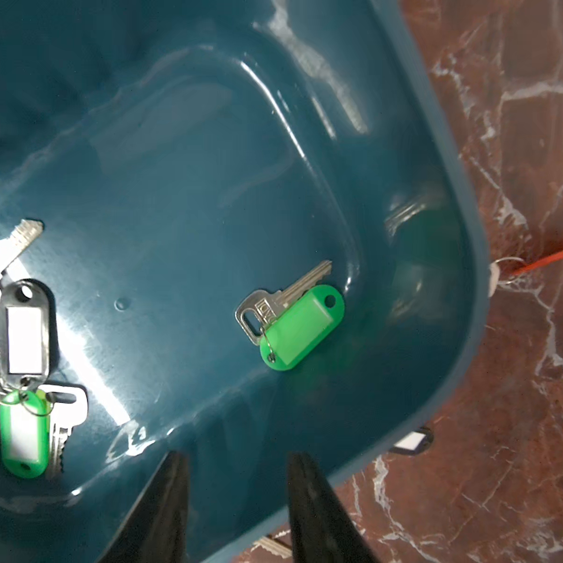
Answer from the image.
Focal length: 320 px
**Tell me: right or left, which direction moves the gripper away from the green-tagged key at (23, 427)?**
Right

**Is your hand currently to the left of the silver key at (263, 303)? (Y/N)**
Y

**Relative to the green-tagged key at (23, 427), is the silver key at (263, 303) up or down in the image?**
Up

